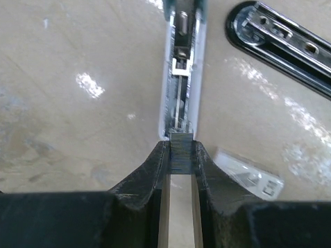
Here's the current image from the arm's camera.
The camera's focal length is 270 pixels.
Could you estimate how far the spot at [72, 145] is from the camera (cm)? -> 23.5 centimeters
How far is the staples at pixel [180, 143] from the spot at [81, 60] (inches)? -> 4.7 inches
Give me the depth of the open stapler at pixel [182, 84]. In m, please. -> 0.190 meters
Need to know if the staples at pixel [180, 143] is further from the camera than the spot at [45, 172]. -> no
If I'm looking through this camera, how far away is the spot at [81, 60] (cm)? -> 22.5 centimeters
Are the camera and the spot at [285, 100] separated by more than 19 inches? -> no
